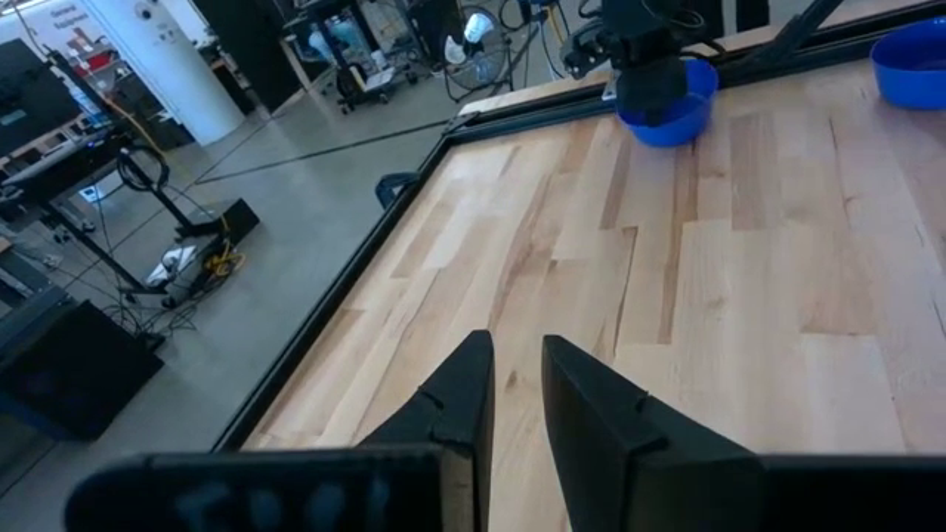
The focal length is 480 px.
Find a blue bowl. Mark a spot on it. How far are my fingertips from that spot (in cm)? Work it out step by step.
Where the fingertips would meet: pixel (521, 354), depth: about 11.0 cm
Blue bowl: pixel (682, 127), depth: about 55.0 cm
Forward = object depth - fingertip depth = 55.0 - 11.0 = 44.0 cm
Right of the fingertips: about 22.7 cm
Down from the fingertips: about -18.4 cm
Distance = sqrt(forward^2 + right^2 + down^2) = sqrt(44.0^2 + 22.7^2 + (-18.4)^2) = 52.8 cm
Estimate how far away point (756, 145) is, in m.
0.520
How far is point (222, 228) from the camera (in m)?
3.287
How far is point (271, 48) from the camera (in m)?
4.538
